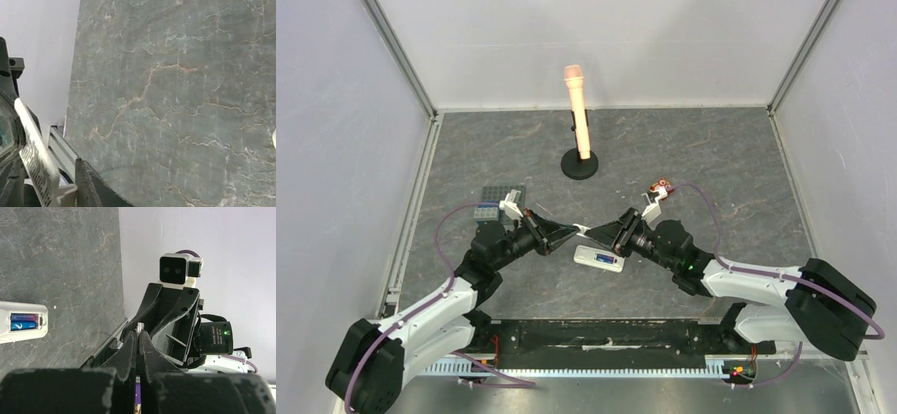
How far is the thin white battery cover at pixel [40, 159] from me, looking through this camera? (Unit: millimeters) Answer in JSON.

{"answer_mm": 136}

Kindly provide the distance between point [233, 4] and point [158, 191]. (Unit: millimeters) Answer in JSON.

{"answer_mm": 192}

What is the distance between the camera and point [158, 191]? (Unit: millimeters) Answer in JSON.

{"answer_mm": 390}

Can you tell me whether point [82, 77] or point [186, 18] is closer to the camera? Answer in JSON.

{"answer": "point [186, 18]"}

Is point [270, 187] located more distant from the camera compared to point [204, 13]? Answer in JSON.

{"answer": false}

what is distance of point [154, 180] to the camera
(Unit: millimeters) Answer in JSON.

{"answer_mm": 397}

